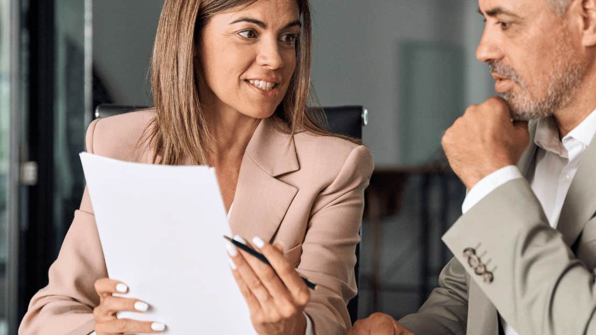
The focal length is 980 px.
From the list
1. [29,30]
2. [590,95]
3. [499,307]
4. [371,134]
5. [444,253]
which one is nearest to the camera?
[499,307]

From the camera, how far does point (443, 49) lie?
9.86m

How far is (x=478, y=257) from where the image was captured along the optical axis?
117cm

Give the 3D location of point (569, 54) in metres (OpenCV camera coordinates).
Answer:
(0.38, -0.16, 1.35)

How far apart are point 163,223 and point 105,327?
21 cm

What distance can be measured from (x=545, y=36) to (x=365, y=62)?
7.87 meters

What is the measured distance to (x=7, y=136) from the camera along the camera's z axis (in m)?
3.53

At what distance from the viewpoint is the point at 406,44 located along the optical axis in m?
9.55

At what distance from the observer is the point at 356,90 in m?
9.00

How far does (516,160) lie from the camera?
129 cm

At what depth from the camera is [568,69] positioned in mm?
1360

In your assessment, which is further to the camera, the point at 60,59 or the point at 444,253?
the point at 444,253

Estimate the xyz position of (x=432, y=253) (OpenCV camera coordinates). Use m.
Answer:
(1.19, 0.76, 8.61)

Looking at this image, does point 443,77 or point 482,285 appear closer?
point 482,285

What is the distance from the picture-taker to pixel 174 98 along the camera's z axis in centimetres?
171

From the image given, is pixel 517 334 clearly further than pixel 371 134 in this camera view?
No

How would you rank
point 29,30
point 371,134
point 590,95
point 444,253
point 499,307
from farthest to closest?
point 371,134 → point 444,253 → point 29,30 → point 590,95 → point 499,307

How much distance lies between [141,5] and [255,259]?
20.7 feet

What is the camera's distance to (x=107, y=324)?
1246 mm

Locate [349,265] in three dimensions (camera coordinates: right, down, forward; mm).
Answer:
(82, 154, 1555)

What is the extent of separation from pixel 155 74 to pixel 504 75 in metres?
0.65

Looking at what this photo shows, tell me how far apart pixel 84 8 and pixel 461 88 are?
672 cm

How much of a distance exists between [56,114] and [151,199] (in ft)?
8.46
